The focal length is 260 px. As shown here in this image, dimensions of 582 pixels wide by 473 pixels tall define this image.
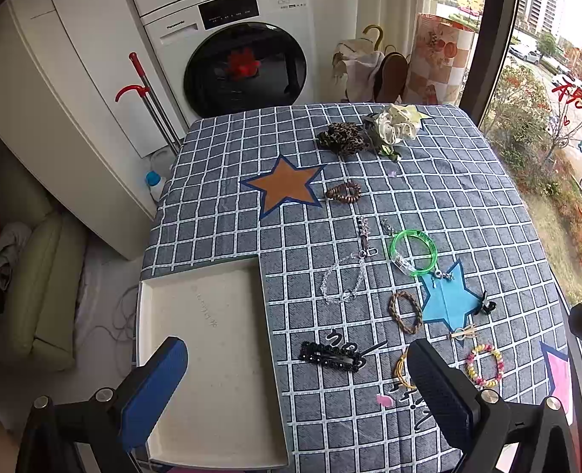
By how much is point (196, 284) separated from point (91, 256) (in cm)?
124.4

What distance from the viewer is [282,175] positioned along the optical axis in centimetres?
49.3

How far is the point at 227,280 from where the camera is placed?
0.392 meters

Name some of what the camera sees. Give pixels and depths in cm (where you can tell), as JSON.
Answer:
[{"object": "white tray", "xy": [191, 279], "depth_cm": 39.9}, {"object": "yellow ring", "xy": [402, 371]}, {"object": "black clip", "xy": [332, 357], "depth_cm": 31.4}]

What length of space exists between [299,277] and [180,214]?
0.264 metres

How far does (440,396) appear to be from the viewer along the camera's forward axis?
71 millimetres

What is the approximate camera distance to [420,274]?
0.362m

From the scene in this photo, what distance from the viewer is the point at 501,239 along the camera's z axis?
14.66 inches

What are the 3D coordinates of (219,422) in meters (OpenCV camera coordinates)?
(-0.101, 0.251, 0.284)

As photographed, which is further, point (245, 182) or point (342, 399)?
point (245, 182)

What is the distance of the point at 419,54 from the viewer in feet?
1.874

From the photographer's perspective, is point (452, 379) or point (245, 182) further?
point (245, 182)

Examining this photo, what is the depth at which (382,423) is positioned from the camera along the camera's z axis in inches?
10.33

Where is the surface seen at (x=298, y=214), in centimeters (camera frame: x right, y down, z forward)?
(1.2, -3.7, 44.3)

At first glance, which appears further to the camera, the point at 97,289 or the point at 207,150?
the point at 97,289

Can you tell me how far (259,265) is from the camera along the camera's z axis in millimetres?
363

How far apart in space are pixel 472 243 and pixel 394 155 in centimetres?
22.9

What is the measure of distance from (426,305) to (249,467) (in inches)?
13.00
